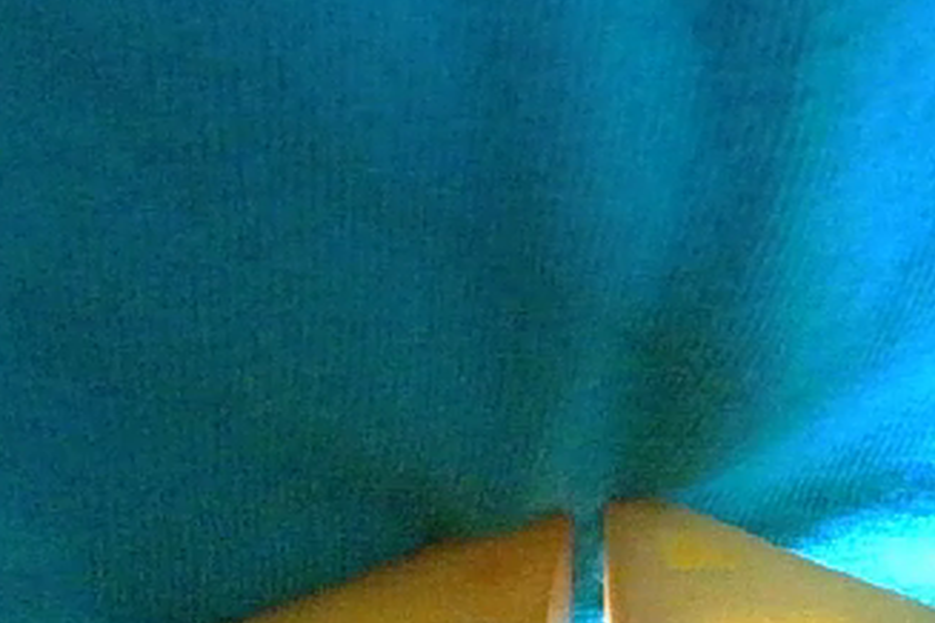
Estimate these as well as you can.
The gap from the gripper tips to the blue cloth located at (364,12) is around 0.053 m.
